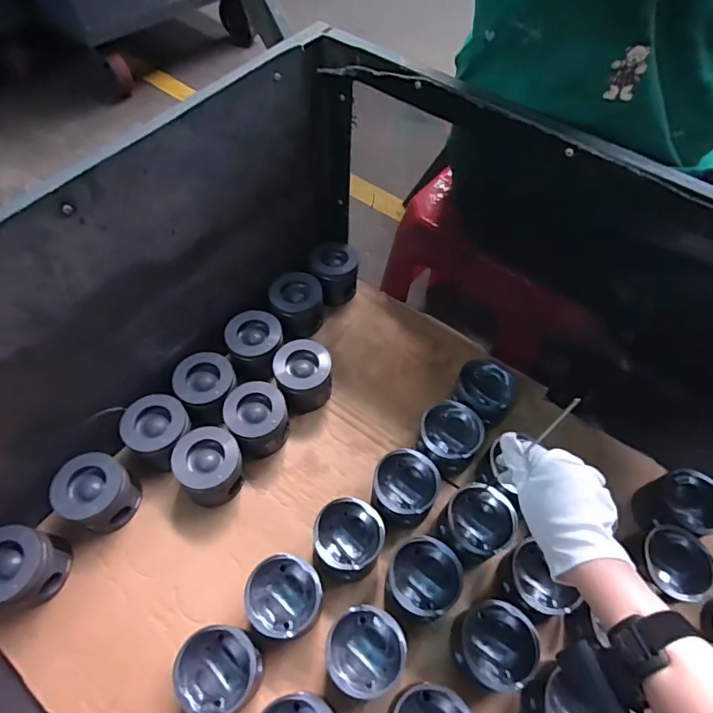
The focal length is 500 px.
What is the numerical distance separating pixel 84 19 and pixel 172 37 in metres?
0.42

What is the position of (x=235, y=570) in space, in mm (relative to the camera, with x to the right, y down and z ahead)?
(-156, 275, 639)

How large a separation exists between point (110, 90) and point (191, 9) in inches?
15.62

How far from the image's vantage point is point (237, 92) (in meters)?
0.55

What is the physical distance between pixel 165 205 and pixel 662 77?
527 millimetres

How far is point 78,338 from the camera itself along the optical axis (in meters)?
0.55

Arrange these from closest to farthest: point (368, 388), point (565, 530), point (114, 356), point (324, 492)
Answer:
point (565, 530), point (114, 356), point (324, 492), point (368, 388)

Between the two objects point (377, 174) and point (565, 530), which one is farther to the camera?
point (377, 174)

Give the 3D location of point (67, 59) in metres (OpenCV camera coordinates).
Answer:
(-0.918, -0.946, 1.577)

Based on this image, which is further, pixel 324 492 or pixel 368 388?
pixel 368 388

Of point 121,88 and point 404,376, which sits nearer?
point 404,376

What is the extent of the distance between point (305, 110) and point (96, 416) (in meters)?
0.48

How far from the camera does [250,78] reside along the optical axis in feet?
1.81

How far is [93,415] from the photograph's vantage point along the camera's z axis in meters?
0.64

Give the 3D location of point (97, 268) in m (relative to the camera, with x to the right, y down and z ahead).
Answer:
(-0.267, -0.091, 0.512)

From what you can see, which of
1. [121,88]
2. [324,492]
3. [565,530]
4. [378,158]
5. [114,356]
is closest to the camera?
[565,530]

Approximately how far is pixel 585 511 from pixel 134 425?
555 mm

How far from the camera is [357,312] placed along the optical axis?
2.823 ft

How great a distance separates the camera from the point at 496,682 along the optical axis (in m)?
0.52

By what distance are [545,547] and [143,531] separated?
505 mm

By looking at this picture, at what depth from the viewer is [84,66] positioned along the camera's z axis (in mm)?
1587

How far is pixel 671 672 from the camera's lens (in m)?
0.33

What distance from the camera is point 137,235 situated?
1.736 feet
